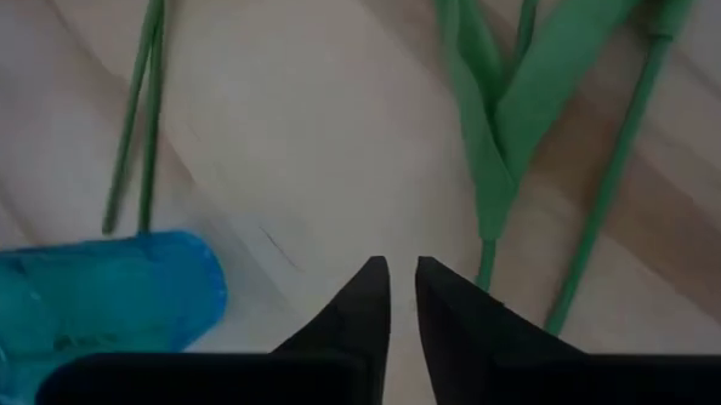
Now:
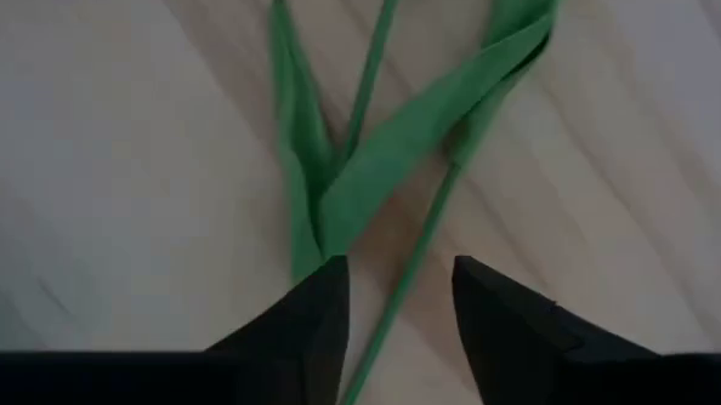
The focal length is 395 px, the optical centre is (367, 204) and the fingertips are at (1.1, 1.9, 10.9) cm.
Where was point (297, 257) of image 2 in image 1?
[480, 177]
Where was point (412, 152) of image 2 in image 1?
[599, 26]
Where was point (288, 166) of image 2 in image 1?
[461, 84]
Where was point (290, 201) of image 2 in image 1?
[466, 120]
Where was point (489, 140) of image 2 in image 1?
out of view
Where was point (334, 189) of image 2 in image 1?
[512, 90]
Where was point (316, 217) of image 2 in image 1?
[495, 125]
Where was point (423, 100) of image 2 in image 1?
out of view
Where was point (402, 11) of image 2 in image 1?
out of view
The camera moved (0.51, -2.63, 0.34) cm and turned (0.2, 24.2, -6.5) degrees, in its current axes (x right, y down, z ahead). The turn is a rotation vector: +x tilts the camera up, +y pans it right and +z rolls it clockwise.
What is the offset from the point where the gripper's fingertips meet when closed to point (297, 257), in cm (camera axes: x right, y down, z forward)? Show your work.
Same point in image 1: (480, 177)
Lens distortion: small
Corrected for the turn = (480, 177) rotated by (-0.2, -24.2, 6.5) degrees = (312, 182)
Disparity in y = 182 - 257 = -75 px
Pixels from centre = 182 - 204 = -22 px
Depth = (focal length * move down - pixels from centre * move ahead) / disparity = (395 * (-2.63) - (-22) * 0.34) / (-75) = (-1038.85 - (-7.48)) / (-75) = -1031.37 / (-75) = 13.8 cm
Right of the camera = (x - centre x) * depth / focal length = (297 - 367) * 13.8 / 395 = -2.4 cm
Down from the camera = (y - centre y) * depth / focal length = (257 - 204) * 13.8 / 395 = 1.9 cm
From the fingertips = (right, down, depth) - fingertips = (-2.4, 1.9, 13.8) - (1.1, 1.9, 10.9) = (-3.5, 0.0, 2.9) cm
Between the fingers? no
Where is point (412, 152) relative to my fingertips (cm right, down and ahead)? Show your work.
Same point in image 1: (599, 26)
Lens distortion: small
Corrected for the turn = (599, 26) rotated by (-0.2, -24.2, 6.5) degrees = (425, 67)
Disparity in y = 67 - 152 = -85 px
Pixels from centre = 67 - 204 = -137 px
Depth = (focal length * move down - pixels from centre * move ahead) / disparity = (395 * (-2.63) - (-137) * 0.34) / (-85) = (-1038.85 - (-46.58)) / (-85) = -992.27 / (-85) = 11.7 cm
Right of the camera = (x - centre x) * depth / focal length = (412 - 367) * 11.7 / 395 = 1.3 cm
Down from the camera = (y - centre y) * depth / focal length = (152 - 204) * 11.7 / 395 = -1.5 cm
From the fingertips = (right, down, depth) - fingertips = (1.3, -1.5, 11.7) - (1.1, 1.9, 10.9) = (0.2, -3.4, 0.8) cm
Between the fingers? no
